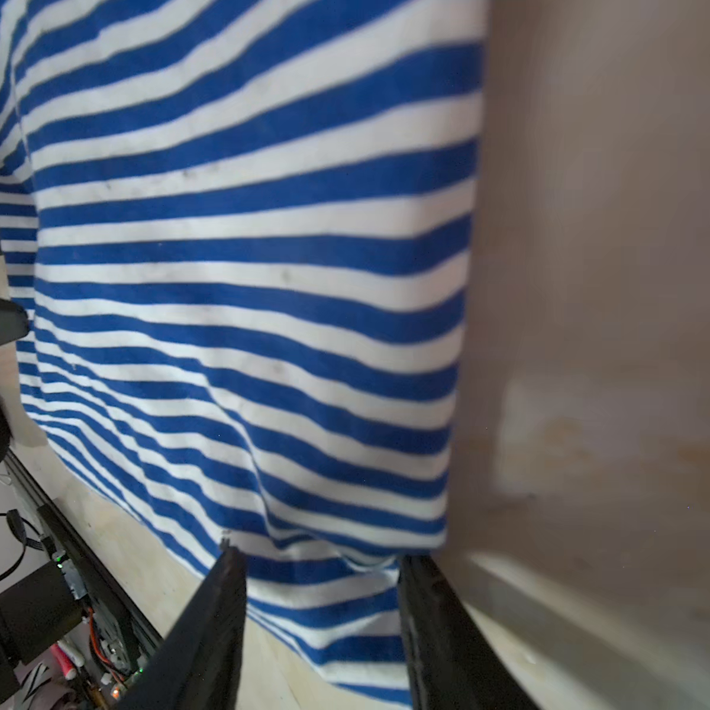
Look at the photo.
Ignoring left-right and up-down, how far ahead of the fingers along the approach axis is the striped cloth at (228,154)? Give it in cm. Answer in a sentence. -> The forward distance from the fingertips along the tool axis to the striped cloth at (228,154) is 1.5cm.
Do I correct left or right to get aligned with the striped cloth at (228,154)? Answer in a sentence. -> In the photo, the striped cloth at (228,154) is found to the left of the gripper.
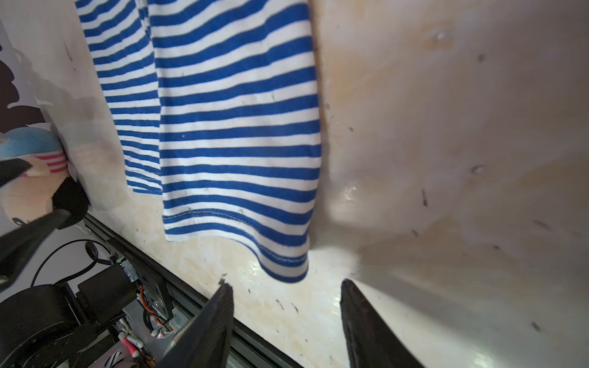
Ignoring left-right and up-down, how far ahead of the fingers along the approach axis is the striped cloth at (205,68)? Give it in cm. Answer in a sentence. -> The forward distance from the fingertips along the tool axis to the striped cloth at (205,68) is 5.2cm.
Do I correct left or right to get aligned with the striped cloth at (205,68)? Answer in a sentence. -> In the photo, the striped cloth at (205,68) is found to the left of the gripper.
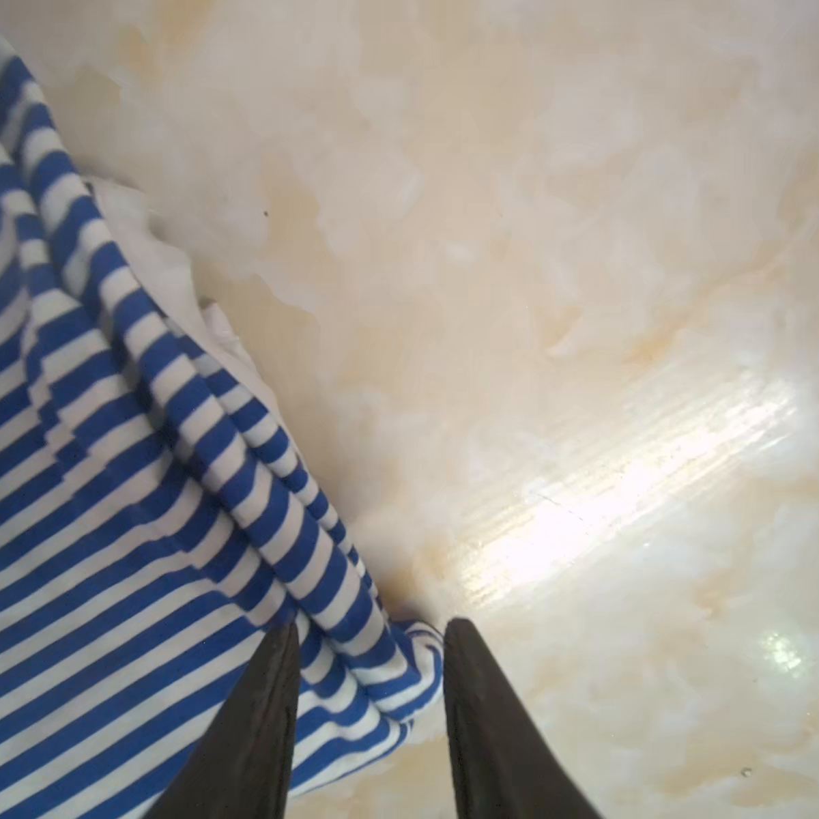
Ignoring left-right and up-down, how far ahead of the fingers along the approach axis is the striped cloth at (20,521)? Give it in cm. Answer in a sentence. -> The forward distance from the fingertips along the tool axis to the striped cloth at (20,521) is 3.2cm.
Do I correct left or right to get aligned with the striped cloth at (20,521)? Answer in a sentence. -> In the photo, the striped cloth at (20,521) is found to the left of the gripper.
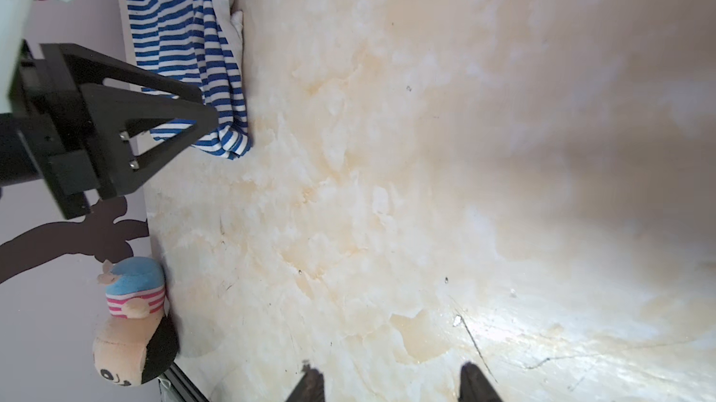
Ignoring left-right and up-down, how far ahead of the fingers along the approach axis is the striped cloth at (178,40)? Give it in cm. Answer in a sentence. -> The forward distance from the fingertips along the tool axis to the striped cloth at (178,40) is 29.6cm.
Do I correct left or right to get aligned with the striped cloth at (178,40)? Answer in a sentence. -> In the photo, the striped cloth at (178,40) is found to the left of the gripper.
